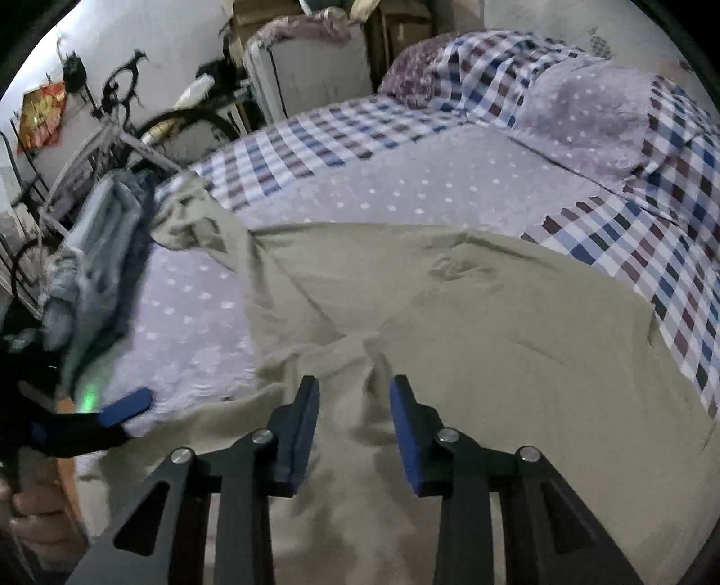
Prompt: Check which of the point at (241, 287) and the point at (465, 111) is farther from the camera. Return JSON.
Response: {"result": "point at (465, 111)"}

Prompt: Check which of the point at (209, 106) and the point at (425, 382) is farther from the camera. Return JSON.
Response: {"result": "point at (209, 106)"}

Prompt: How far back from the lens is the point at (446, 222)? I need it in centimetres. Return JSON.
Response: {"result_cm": 24.1}

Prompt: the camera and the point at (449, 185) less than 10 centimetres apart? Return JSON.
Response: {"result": false}

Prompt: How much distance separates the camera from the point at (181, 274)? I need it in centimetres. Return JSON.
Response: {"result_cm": 24.6}

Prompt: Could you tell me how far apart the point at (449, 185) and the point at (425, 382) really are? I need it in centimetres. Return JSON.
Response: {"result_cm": 22.7}

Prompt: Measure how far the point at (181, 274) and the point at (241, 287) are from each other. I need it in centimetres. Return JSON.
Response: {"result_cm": 8.4}

